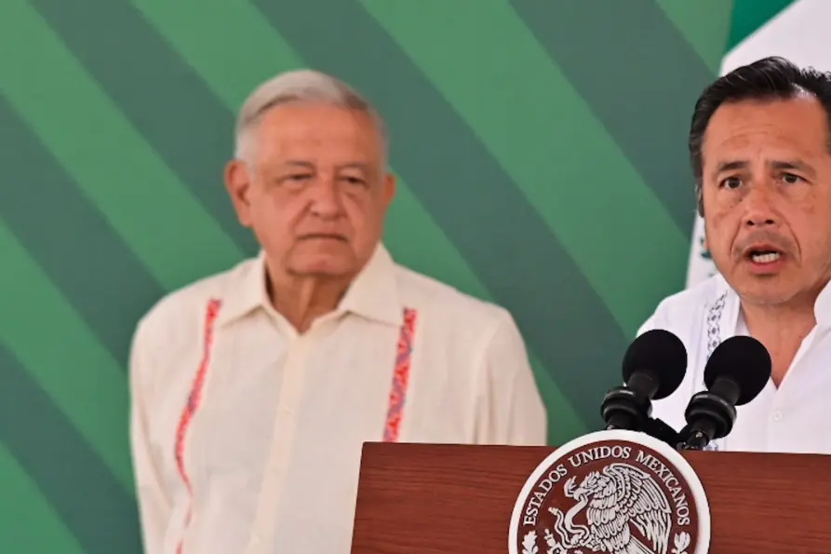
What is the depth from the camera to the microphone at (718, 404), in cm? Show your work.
Edges: (756, 339), (683, 448)
True size across the view ≈ 10.1 cm
Size in the image = √((756 − 683)² + (448 − 339)²) = 131 px
Focal length ≈ 8270 px
Distance from the camera = focal length × true size / size in the image = 8270 × 10.1 / 131 = 637.6 cm
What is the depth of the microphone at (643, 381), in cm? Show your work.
Edges: (657, 329), (658, 439)
True size across the view ≈ 8.5 cm
Size in the image = √((658 − 657)² + (439 − 329)²) = 110 px
Distance from the camera = focal length × true size / size in the image = 8270 × 8.5 / 110 = 639.0 cm
